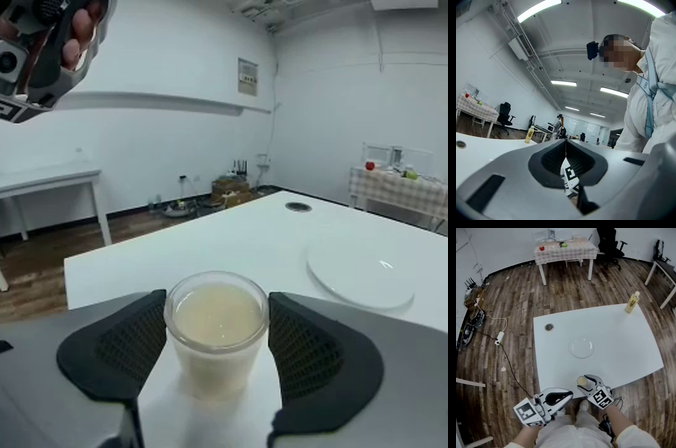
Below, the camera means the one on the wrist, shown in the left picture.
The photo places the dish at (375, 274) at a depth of 0.25 m.
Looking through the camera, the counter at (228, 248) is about 0.31 m away.
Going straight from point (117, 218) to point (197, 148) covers 1.42 m.
